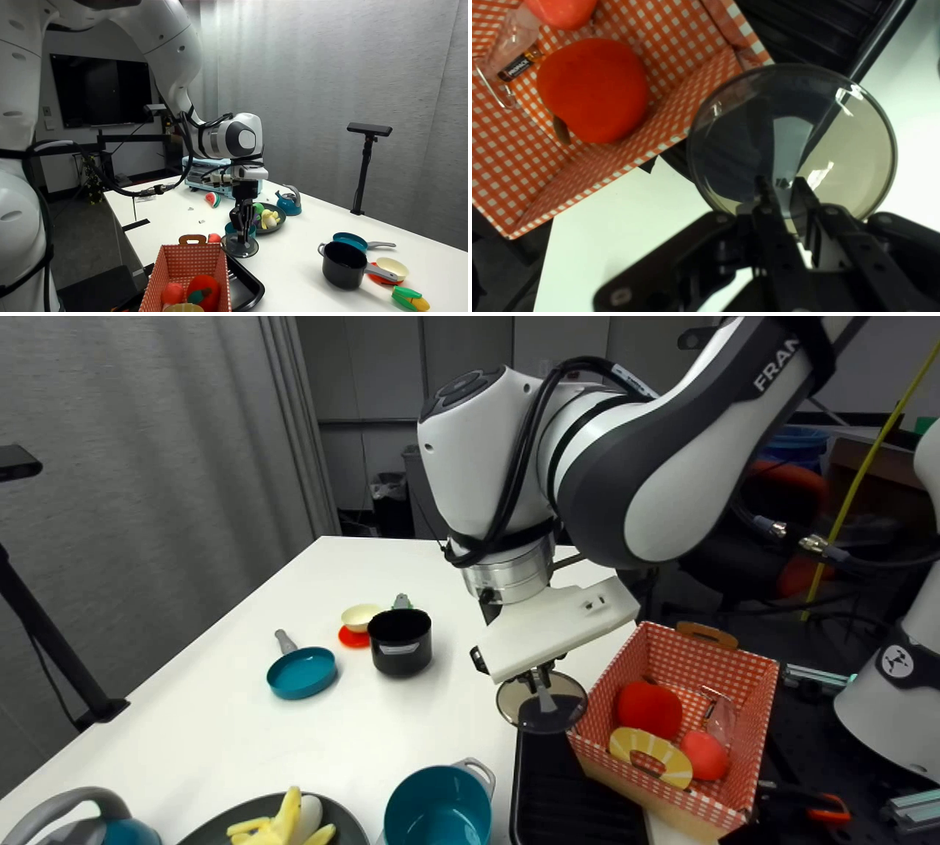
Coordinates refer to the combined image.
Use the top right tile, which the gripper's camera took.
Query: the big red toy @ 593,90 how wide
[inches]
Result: 3
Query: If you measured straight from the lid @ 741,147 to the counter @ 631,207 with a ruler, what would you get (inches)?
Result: 10
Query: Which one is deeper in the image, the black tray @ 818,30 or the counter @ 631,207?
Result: counter
